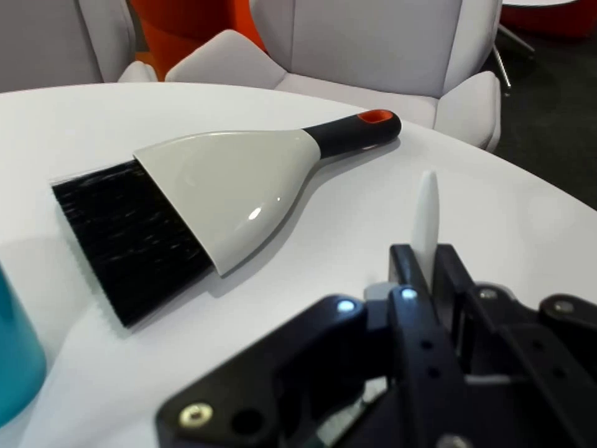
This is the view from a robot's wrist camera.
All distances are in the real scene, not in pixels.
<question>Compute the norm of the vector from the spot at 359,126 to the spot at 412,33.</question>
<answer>29.4 in.</answer>
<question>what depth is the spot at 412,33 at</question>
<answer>40.2 in.</answer>
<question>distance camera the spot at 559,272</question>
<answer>12.2 in.</answer>
